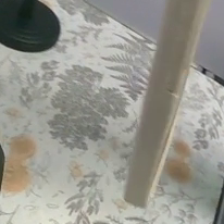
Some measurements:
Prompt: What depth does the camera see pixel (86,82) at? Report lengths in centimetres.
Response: Along the camera's viewing axis, pixel (86,82) is 65.4 centimetres out.

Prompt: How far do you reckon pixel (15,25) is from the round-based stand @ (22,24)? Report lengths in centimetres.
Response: Measured point to point, pixel (15,25) and the round-based stand @ (22,24) are 1.1 centimetres apart.

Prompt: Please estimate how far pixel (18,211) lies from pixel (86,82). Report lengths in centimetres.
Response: The distance of pixel (18,211) from pixel (86,82) is about 22.9 centimetres.

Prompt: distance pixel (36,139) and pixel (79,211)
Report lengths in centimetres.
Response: Measured point to point, pixel (36,139) and pixel (79,211) are 10.1 centimetres apart.

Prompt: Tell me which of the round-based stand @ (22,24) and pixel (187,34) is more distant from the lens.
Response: Looking at the round-based stand @ (22,24) and pixel (187,34), the one further back is the round-based stand @ (22,24).

